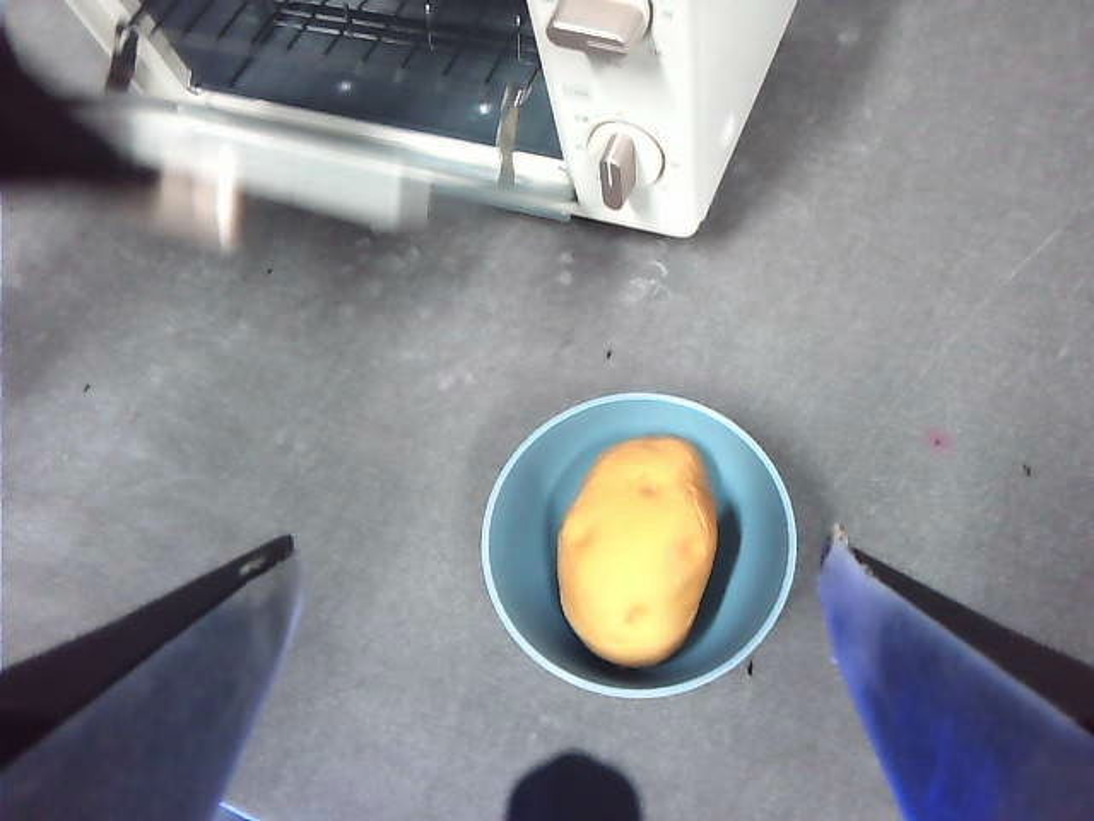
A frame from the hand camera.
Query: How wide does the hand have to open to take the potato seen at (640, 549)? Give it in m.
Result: Something like 0.062 meters.
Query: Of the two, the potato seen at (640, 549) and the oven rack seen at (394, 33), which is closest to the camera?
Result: The potato is closer to the camera.
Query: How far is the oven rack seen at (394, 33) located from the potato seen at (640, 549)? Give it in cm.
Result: Approximately 37.8 centimeters.
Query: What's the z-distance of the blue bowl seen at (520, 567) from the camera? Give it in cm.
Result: 32.0 centimeters, roughly.
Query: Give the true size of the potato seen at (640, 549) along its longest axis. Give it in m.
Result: around 0.091 meters
